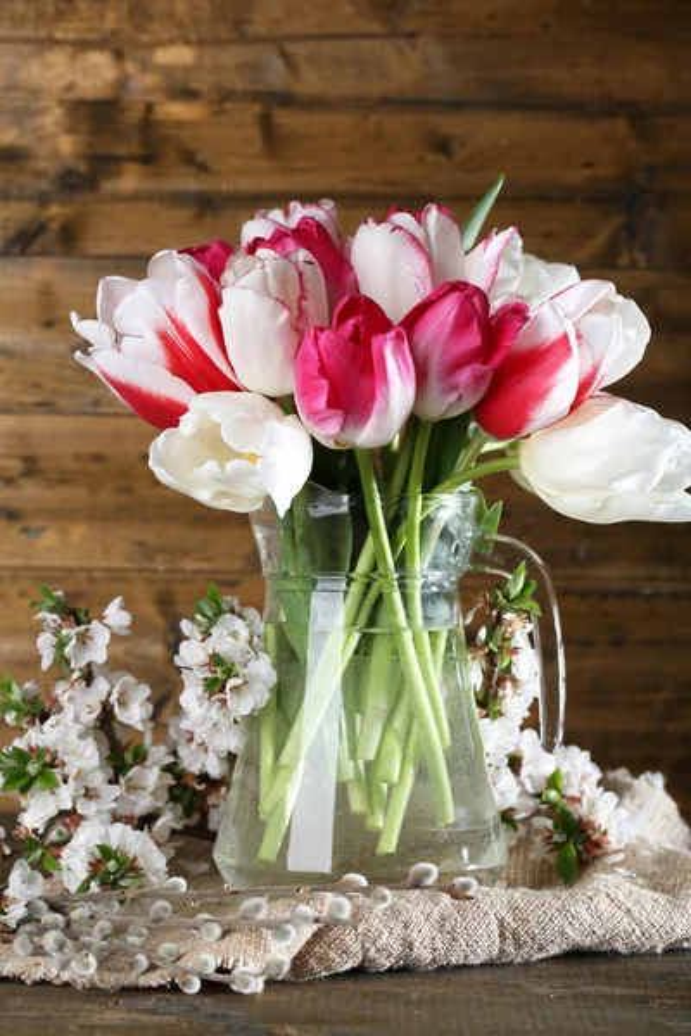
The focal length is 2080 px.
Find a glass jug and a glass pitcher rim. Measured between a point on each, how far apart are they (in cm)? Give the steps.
Glass jug: at (374, 701), depth ≈ 89.8 cm
Glass pitcher rim: at (386, 496), depth ≈ 89.7 cm
Difference across the image ≈ 8.9 cm
Depth difference = 89.8 - 89.7 = 0.1 cm
Distance = √(difference across the image² + depth difference²) = √(8.9² + 0.1²) = 8.9 cm
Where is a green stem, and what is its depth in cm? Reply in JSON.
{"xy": [334, 651], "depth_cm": 89.6}
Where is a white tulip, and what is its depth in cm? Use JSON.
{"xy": [234, 453], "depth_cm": 86.7}
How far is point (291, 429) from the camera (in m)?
0.84
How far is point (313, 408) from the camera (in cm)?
83.6
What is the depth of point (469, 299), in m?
0.84
